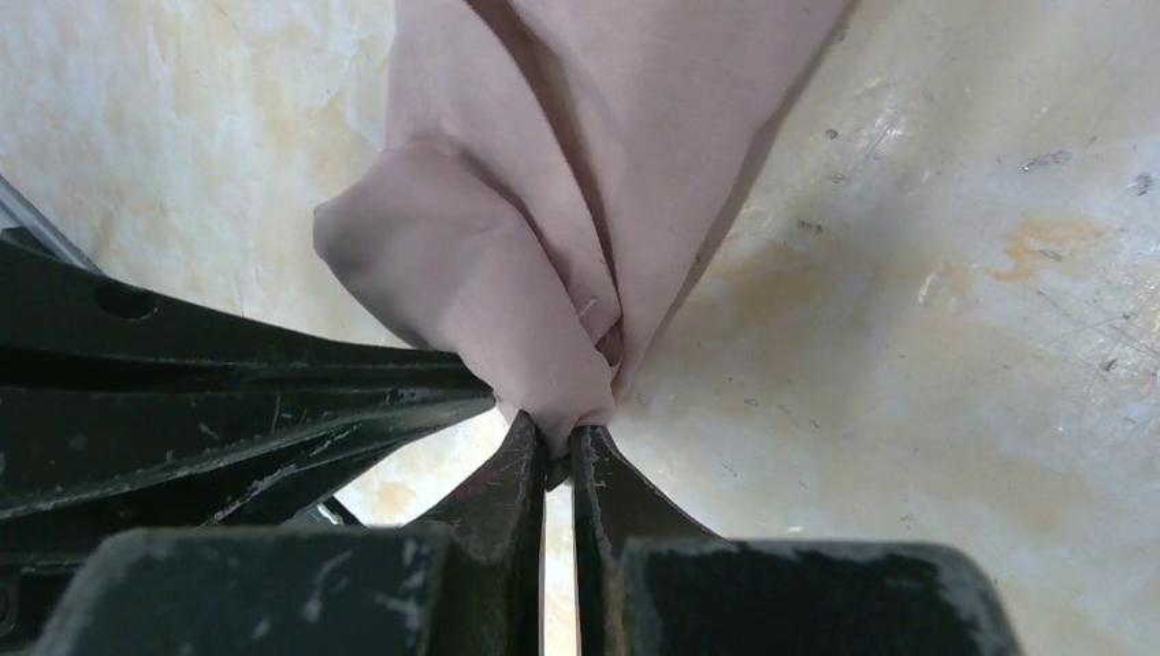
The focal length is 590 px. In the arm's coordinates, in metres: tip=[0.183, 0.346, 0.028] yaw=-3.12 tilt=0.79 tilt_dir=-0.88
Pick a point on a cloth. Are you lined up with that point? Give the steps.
Cloth: at (509, 239)
Going straight down, the gripper lands at: (596, 393)
Error right in the image ≈ -0.011 m
Error up in the image ≈ 0.043 m
Image right, in the arm's axes = (cos(yaw), sin(yaw)) = (cos(-3.12), sin(-3.12)) = (-1.000, -0.022)
Image up, in the arm's axes = (-sin(yaw), cos(yaw)) = (0.022, -1.000)
Move = error right · image right + error up · image up = -0.011 · (-1.000, -0.022) + 0.043 · (0.022, -1.000) = (0.012, -0.043) m
Goal = tip + move = (0.183, 0.346) + (0.012, -0.043) = (0.195, 0.303) m
Distance to move = √(0.012² + (-0.043)²) = 0.045 m
Lined up (within 0.02 m)? 0.045 ≥ 0.02, so no
